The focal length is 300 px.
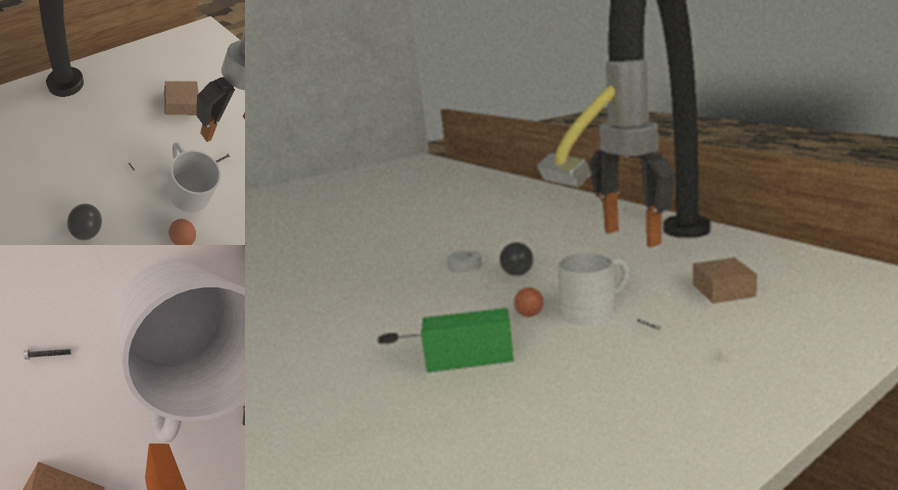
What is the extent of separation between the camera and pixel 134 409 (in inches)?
10.31

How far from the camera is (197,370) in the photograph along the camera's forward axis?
0.712 ft

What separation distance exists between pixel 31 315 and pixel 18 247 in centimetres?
4.8

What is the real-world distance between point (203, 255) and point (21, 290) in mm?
129

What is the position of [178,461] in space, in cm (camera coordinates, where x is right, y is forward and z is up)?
(5.3, 29.1, -9.0)

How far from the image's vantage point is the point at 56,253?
202 millimetres

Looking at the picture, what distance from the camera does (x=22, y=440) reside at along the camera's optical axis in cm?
27.0

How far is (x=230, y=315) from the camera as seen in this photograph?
8.07 inches

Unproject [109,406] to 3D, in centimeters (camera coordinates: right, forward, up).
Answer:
(-1.1, 25.9, -3.3)

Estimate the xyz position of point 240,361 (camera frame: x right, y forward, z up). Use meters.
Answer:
(0.071, 0.187, 0.004)

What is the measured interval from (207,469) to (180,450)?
0.037m

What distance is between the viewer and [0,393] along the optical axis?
246mm

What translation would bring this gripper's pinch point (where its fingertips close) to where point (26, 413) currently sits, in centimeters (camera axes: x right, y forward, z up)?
(-5.9, 13.3, -0.1)

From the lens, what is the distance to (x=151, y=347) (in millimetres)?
233

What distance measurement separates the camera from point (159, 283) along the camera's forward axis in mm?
161

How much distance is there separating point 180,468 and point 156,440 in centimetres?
4.3

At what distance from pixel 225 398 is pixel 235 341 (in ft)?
0.136

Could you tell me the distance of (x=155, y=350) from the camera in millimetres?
234

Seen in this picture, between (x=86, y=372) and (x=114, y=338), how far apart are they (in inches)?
1.44
